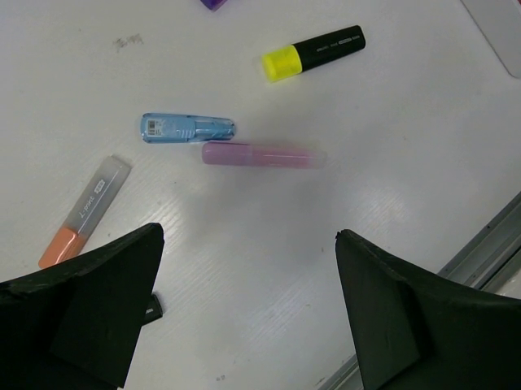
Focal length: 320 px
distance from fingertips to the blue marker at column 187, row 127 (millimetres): 175
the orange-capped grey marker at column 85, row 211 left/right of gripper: left
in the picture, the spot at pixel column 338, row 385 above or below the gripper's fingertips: below
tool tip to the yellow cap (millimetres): 208
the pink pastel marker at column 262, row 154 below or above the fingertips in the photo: above
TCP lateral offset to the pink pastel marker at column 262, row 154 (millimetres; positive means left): -7
